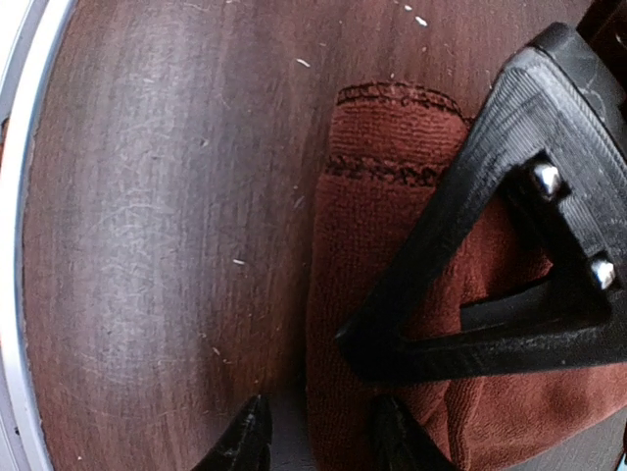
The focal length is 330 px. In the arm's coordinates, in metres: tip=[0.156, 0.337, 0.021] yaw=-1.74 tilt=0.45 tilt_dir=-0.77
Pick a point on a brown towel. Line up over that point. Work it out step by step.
Brown towel: pixel (397, 132)
Where the gripper would land: (323, 411)
Gap right in the image ≈ 0.011 m
Gap up in the image ≈ 0.077 m
Image right, in the arm's axes = (cos(yaw), sin(yaw)) = (cos(-1.74), sin(-1.74)) = (-0.168, -0.986)
Image up, in the arm's axes = (-sin(yaw), cos(yaw)) = (0.986, -0.168)
Move = gap right × image right + gap up × image up = 0.011 × (-0.168, -0.986) + 0.077 × (0.986, -0.168) = (0.074, -0.024) m
New position = tip + move = (0.156, 0.337) + (0.074, -0.024) = (0.230, 0.313) m
Distance to move = √(0.074² + (-0.024)²) = 0.078 m
Lined up before the move (within 0.02 m)? 0.078 ≥ 0.02, so no
